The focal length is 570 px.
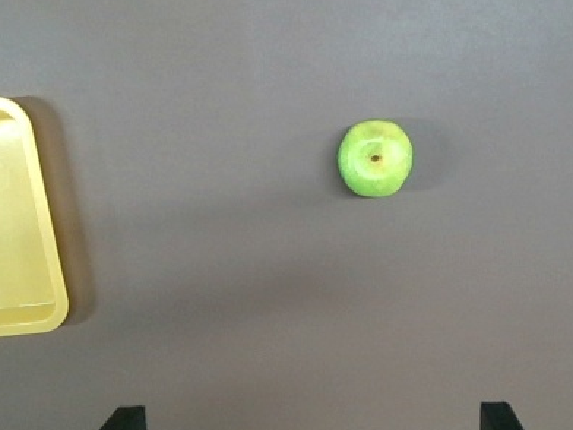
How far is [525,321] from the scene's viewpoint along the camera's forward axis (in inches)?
24.47

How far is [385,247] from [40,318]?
39.6 centimetres

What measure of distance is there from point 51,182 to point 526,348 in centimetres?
57.3

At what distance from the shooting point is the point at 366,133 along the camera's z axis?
54.5 cm

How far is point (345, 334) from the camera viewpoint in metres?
0.655

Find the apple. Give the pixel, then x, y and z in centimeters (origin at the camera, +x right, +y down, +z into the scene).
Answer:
(376, 158), at (8.8, -5.5, 54.5)

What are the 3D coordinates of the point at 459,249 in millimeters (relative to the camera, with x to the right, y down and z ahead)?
(193, 38, 615)

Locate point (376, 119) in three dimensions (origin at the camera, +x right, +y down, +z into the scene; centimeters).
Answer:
(9.7, -10.3, 60.0)

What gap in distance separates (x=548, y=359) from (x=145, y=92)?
545 millimetres

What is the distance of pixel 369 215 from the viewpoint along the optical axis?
62.3cm

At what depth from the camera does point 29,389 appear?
2.379 ft

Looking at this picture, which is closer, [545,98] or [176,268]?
[545,98]

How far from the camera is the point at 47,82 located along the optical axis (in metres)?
0.643

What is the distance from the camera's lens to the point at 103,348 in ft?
2.298

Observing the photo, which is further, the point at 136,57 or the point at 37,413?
the point at 37,413

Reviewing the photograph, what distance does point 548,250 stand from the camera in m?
0.601

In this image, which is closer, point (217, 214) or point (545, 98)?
point (545, 98)

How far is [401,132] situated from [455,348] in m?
0.267
